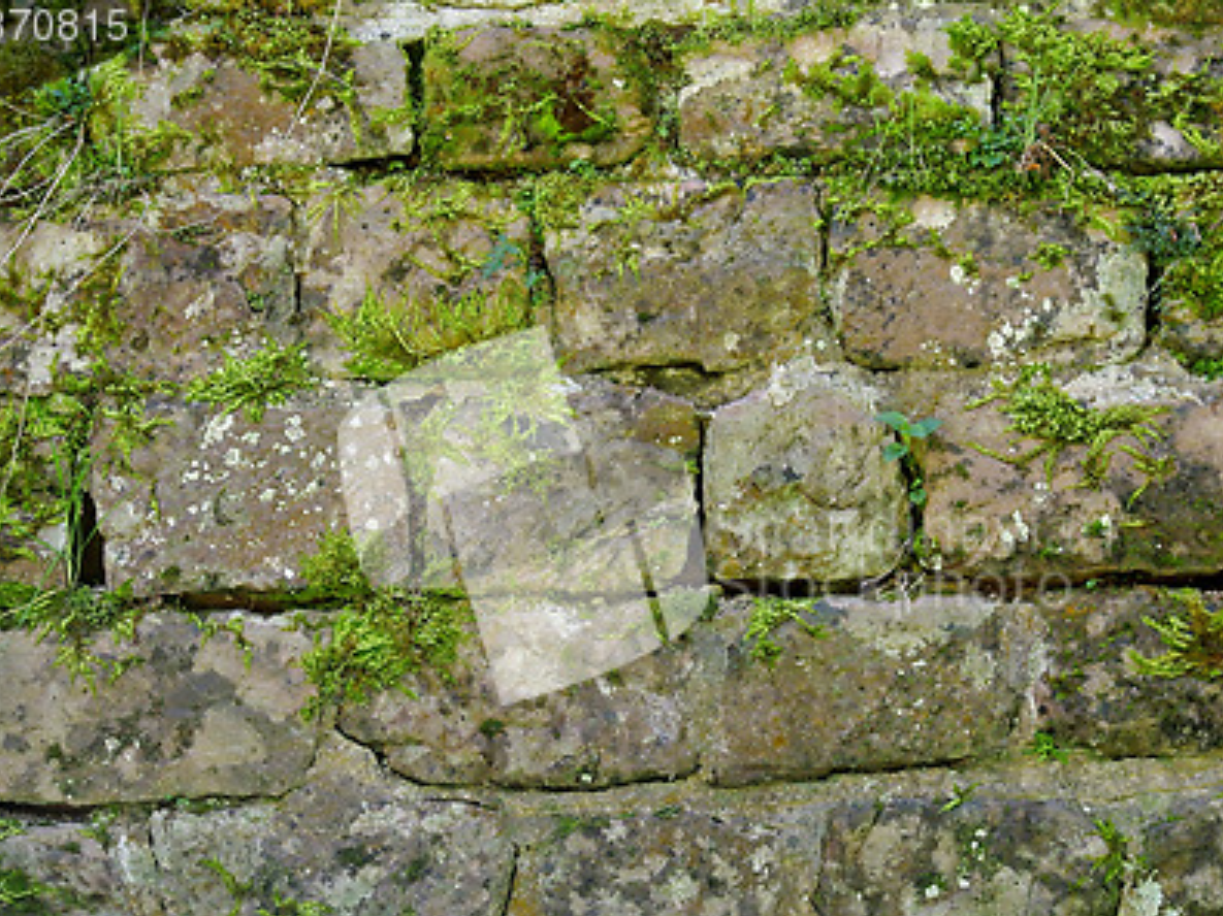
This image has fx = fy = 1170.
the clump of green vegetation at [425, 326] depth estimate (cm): 114.0
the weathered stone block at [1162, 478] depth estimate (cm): 110.1
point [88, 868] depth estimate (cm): 114.0
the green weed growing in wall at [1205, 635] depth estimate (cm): 109.9
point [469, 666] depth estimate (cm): 112.4
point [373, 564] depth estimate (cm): 112.0
